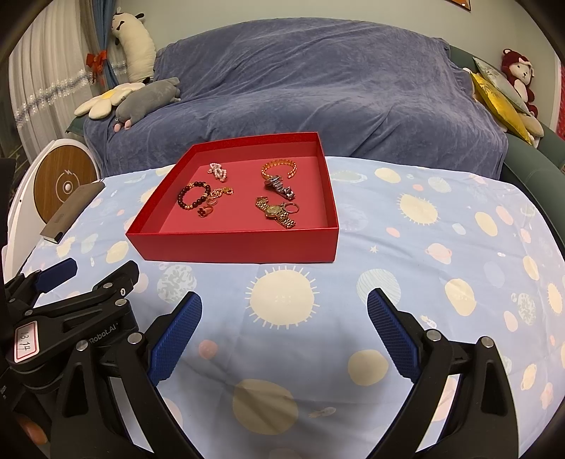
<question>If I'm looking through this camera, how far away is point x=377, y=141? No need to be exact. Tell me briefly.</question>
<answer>701 mm, roughly.</answer>
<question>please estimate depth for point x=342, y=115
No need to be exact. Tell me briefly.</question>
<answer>Approximately 684 mm.</answer>
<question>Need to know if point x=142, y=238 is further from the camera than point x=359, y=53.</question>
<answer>no</answer>
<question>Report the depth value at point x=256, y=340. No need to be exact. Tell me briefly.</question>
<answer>170 mm or so.</answer>
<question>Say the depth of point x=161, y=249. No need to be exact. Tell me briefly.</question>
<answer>Approximately 221 mm.</answer>
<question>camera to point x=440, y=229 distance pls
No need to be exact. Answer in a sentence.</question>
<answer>That's 238 mm.</answer>
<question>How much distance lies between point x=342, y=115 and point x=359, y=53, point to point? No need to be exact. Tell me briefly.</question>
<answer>599 mm or so.</answer>
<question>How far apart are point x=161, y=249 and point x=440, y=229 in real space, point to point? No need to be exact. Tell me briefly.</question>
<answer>Straight line: 354 mm.</answer>
